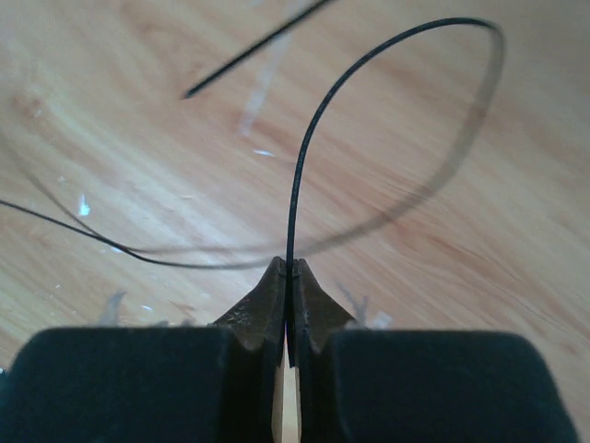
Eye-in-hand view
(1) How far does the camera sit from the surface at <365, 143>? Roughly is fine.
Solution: 23 centimetres from the camera.
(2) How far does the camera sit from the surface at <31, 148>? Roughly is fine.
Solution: 28 centimetres from the camera.
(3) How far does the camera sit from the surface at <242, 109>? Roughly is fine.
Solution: 24 centimetres from the camera.
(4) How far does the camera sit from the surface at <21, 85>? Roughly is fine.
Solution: 26 centimetres from the camera.
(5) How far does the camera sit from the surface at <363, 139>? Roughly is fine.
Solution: 23 centimetres from the camera.
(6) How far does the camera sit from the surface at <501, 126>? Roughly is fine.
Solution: 21 centimetres from the camera.
